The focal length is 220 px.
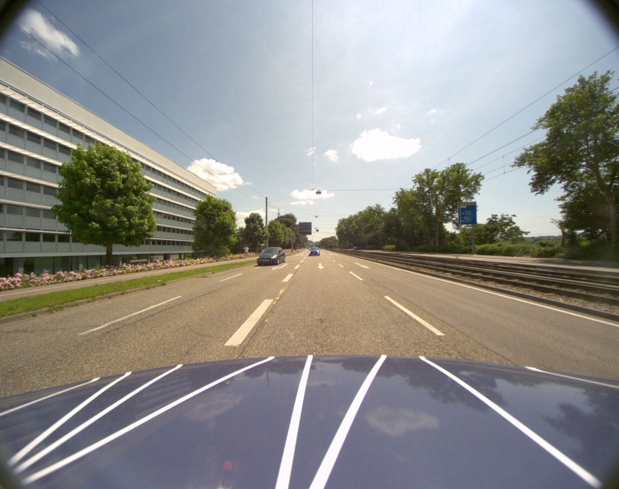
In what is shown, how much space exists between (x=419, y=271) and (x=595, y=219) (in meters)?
23.1

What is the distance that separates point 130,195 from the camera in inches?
536

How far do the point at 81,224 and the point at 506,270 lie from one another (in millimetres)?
24783

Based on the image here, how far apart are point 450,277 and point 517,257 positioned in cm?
2132

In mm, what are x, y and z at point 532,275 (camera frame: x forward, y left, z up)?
(11126, -11363, -1449)

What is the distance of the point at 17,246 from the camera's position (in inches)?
1104

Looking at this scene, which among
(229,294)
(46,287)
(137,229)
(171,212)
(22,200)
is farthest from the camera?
(171,212)

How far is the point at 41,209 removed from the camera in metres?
30.6

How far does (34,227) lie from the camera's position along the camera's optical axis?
97.7ft

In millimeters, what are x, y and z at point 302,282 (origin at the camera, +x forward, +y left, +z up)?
(10029, 395, -1640)

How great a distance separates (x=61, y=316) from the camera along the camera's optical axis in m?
5.89

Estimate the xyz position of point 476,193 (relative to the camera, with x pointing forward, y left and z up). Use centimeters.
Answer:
(4036, -3069, 995)

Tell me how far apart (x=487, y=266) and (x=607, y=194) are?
16513 mm

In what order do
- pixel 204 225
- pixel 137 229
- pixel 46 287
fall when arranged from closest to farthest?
pixel 46 287, pixel 137 229, pixel 204 225

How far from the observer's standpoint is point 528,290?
7.11 m

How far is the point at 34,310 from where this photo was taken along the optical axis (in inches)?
231

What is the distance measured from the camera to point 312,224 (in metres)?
61.2

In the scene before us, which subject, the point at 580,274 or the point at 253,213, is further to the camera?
the point at 253,213

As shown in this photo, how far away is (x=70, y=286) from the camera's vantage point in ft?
32.4

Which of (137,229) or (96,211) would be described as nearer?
(96,211)

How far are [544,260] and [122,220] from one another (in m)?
34.3

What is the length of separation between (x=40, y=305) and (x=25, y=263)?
37899 mm

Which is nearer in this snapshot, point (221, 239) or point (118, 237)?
point (118, 237)
